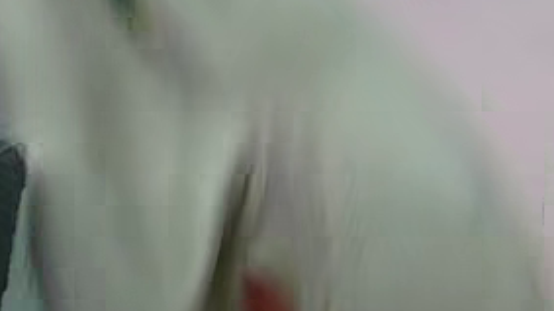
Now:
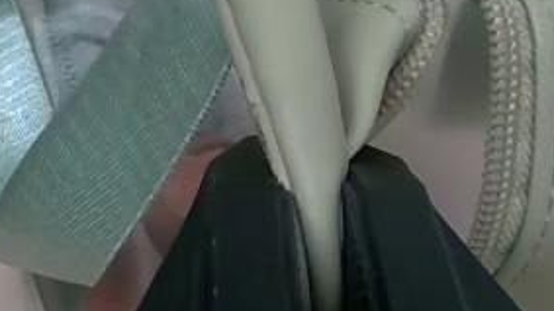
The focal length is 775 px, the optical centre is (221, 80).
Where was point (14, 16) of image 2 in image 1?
out of view
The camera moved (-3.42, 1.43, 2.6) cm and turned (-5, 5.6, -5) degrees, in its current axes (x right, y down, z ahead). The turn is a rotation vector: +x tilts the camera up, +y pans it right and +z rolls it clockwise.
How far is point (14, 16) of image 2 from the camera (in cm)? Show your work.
Match in image 1: out of view, so can't triangulate
Estimated depth ≈ 18.8 cm
